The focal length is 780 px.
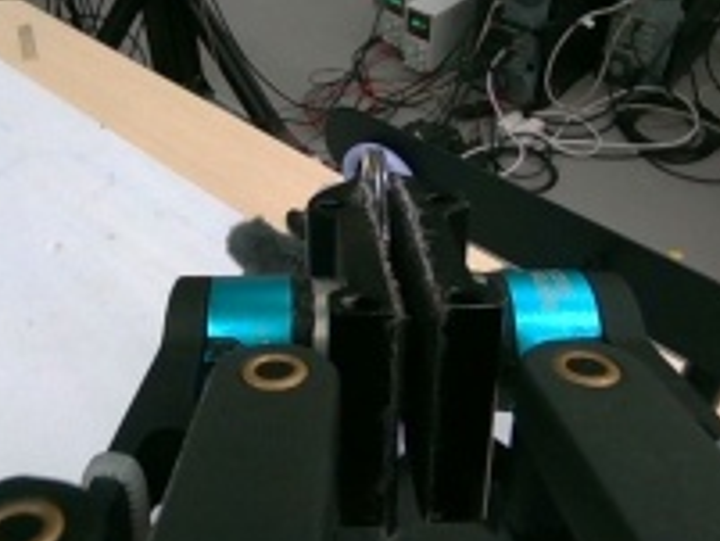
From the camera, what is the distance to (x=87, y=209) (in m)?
0.48

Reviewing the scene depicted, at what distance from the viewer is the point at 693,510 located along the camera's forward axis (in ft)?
0.18

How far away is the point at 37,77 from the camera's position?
617 mm

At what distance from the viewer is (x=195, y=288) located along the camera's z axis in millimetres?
89

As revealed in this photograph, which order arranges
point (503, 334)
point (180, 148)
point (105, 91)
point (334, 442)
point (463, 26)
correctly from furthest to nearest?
point (463, 26)
point (105, 91)
point (180, 148)
point (503, 334)
point (334, 442)

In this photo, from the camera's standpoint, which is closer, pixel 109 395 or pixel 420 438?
pixel 420 438

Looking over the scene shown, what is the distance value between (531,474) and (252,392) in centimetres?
2.7

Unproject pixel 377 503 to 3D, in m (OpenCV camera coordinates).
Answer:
(0.002, 0.025, 0.088)

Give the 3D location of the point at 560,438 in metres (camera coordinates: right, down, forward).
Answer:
(0.016, 0.014, 0.065)

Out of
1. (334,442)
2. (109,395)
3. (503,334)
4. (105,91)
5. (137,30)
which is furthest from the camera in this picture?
(137,30)

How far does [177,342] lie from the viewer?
8.4cm

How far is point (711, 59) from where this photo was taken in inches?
71.44

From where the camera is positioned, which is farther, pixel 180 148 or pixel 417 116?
pixel 417 116

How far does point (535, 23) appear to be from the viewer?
153.1cm

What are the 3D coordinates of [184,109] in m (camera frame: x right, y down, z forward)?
(-0.134, -0.123, 0.581)

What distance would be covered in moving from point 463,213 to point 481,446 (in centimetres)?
3.1

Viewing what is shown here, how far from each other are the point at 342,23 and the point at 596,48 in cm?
64.4

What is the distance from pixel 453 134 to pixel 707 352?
144.5 centimetres

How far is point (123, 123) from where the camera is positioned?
568 millimetres

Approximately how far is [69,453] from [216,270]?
131mm

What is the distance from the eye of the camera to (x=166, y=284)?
1.438 ft

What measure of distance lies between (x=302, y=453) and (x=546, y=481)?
0.02m

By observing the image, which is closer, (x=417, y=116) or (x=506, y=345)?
(x=506, y=345)
